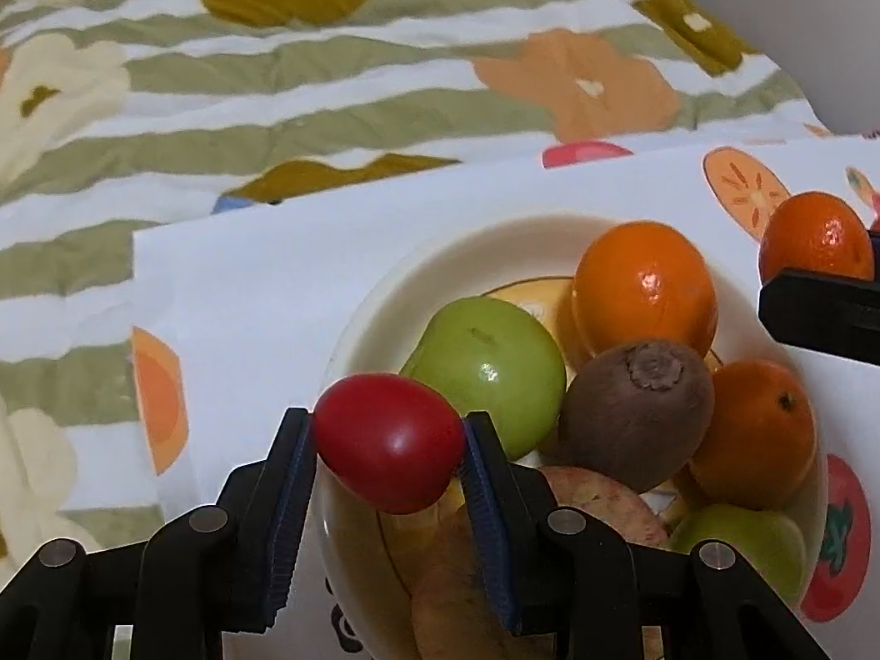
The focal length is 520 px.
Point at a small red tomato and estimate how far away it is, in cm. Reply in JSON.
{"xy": [386, 442], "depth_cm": 10.4}
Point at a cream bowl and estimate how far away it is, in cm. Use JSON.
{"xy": [362, 320], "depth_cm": 16.8}
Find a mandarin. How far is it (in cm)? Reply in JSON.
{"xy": [812, 237], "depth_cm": 9.4}
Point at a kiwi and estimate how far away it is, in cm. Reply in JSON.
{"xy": [638, 413], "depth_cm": 12.7}
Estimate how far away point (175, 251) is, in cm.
22.9
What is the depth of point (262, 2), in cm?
63.0
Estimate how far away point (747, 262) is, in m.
0.233
